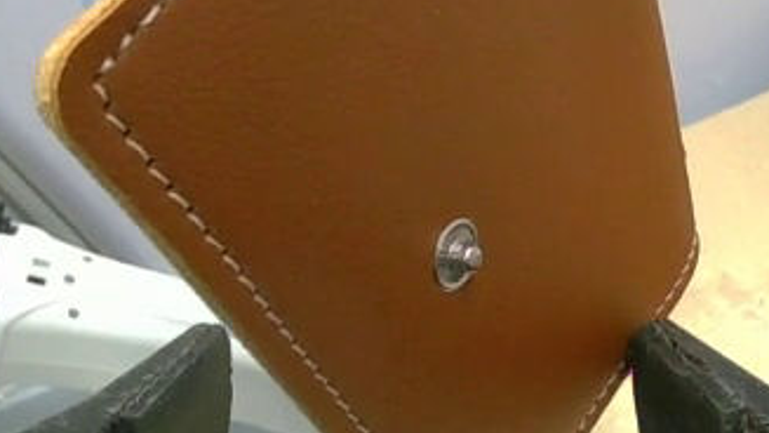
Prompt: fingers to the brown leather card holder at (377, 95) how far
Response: 6 cm

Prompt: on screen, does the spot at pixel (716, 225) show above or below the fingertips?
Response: above

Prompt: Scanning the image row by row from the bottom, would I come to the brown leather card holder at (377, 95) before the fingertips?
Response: no

